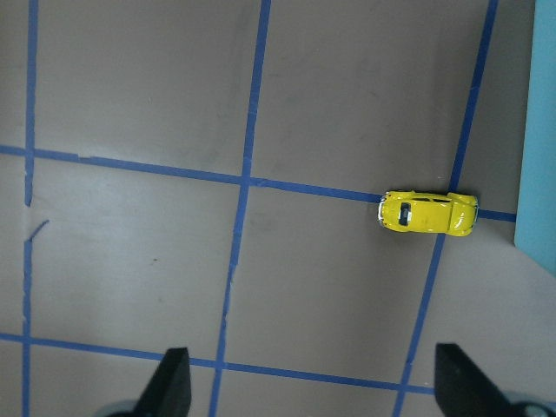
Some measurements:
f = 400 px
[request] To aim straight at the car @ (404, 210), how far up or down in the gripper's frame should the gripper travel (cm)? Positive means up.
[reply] 2.4
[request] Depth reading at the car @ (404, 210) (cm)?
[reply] 44.1
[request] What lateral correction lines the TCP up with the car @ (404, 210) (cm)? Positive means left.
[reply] -12.3
